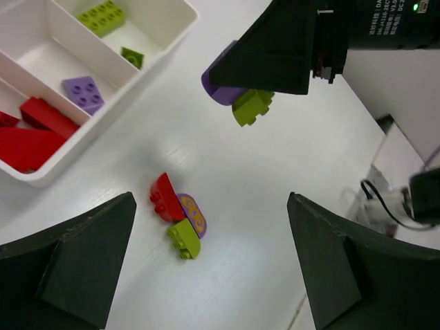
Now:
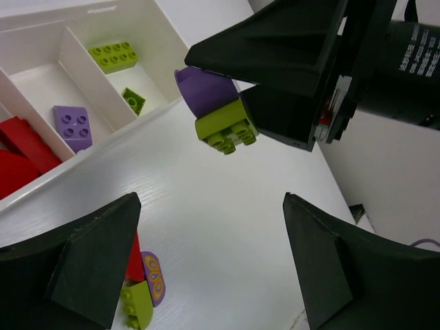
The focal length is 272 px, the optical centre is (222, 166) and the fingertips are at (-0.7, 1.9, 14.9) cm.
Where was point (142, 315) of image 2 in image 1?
[191, 247]
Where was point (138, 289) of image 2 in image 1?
[181, 226]
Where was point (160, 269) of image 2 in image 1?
[197, 207]
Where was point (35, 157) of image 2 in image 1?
[60, 129]
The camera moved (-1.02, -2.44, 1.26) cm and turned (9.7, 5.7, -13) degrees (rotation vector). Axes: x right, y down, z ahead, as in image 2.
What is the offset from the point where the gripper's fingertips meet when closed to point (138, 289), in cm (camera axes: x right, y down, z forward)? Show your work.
Match in image 1: (181, 226)
Lens distortion: small
With the camera's turn undone = (181, 226) rotated by (-9.7, -5.7, 13) degrees = (131, 263)
Disparity in y = 263 - 289 = -26 px
Pixels from centre = 263 - 166 = 97 px
Depth = (focal length * move down - pixels from centre * move ahead) / disparity = (272 * (-2.44) - 97 * 1.26) / (-26) = (-663.68 - 122.22) / (-26) = -785.9 / (-26) = 30.2 cm
Right of the camera ~ -9.5 cm
Down from the camera ~ 13.8 cm
Offset = (right, down, depth) - fingertips = (-9.5, 13.8, 30.2) - (-0.7, 1.9, 14.9) = (-8.8, 11.9, 15.3) cm
Between the fingers? no
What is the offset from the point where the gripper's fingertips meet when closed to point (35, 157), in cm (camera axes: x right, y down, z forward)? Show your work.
Match in image 1: (60, 129)
Lens distortion: small
With the camera's turn undone = (60, 129) rotated by (-9.7, -5.7, 13) degrees = (33, 134)
Disparity in y = 134 - 157 = -23 px
Pixels from centre = 134 - 166 = -32 px
Depth = (focal length * move down - pixels from centre * move ahead) / disparity = (272 * (-2.44) - (-32) * 1.26) / (-23) = (-663.68 - (-40.32)) / (-23) = -623.36 / (-23) = 27.1 cm
Right of the camera ~ -18.9 cm
Down from the camera ~ -0.9 cm
Offset = (right, down, depth) - fingertips = (-18.9, -0.9, 27.1) - (-0.7, 1.9, 14.9) = (-18.2, -2.8, 12.2) cm
Between the fingers? no
